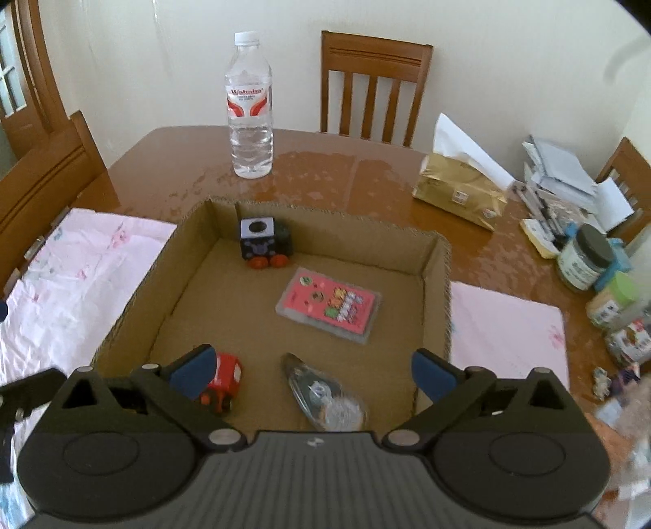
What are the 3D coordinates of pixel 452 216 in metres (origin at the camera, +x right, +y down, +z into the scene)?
(0.195, -0.090, 0.394)

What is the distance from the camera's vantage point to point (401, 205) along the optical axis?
1.322 feet

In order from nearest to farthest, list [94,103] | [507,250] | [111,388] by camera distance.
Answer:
[111,388], [507,250], [94,103]

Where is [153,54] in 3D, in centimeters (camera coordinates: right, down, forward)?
(-72.2, -100.6, 92.2)

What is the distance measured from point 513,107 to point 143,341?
129.3cm

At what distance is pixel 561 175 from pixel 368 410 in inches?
40.09

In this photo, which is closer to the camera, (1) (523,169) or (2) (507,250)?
(2) (507,250)

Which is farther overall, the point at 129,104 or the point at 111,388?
the point at 129,104

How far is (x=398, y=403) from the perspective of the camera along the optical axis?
0.23 meters

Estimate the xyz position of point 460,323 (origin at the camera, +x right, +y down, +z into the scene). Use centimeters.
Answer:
(15.3, 4.7, 29.1)

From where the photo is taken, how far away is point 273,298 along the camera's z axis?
29.2 centimetres

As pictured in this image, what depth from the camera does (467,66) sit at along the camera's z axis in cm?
77.1

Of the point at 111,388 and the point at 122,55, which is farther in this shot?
the point at 122,55

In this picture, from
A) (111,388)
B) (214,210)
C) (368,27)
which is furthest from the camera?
(368,27)

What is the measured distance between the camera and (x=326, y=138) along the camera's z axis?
0.51 metres

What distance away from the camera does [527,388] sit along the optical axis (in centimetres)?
6.6

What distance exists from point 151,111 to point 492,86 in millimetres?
1515

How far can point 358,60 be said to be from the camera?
82.8 cm

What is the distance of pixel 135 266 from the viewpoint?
0.32m

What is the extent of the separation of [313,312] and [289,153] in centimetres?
31.9

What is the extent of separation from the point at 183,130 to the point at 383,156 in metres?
0.42

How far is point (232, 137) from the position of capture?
0.38m

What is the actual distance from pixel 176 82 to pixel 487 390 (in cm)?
149.0
